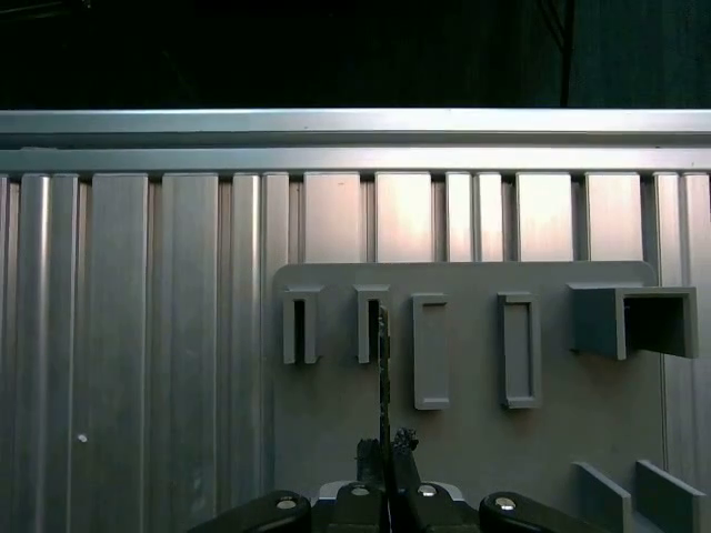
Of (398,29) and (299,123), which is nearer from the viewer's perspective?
(299,123)

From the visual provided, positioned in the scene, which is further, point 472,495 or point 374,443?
point 472,495

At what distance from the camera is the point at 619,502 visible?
7.76 inches

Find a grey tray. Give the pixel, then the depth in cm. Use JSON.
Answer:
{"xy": [478, 426], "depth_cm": 23.3}

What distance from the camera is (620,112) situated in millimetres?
246

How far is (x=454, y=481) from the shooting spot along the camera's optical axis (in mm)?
232

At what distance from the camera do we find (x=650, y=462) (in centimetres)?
23.1

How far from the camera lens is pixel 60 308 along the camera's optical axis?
0.784 ft

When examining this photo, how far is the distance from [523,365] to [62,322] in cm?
24.8

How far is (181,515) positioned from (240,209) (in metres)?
0.170

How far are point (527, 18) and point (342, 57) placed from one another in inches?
18.70

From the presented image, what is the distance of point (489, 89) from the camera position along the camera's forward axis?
1081 millimetres

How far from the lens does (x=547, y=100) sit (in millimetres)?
1082

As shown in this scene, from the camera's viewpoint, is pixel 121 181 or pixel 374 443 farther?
pixel 121 181

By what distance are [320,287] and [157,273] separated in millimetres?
91

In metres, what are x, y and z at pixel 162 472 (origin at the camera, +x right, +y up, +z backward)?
(-0.104, -0.108, -0.236)

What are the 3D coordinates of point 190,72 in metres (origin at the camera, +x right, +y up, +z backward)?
(-0.401, 0.491, -1.074)

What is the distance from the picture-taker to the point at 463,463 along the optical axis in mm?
232

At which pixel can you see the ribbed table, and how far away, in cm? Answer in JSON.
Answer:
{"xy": [146, 334], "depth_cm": 23.9}
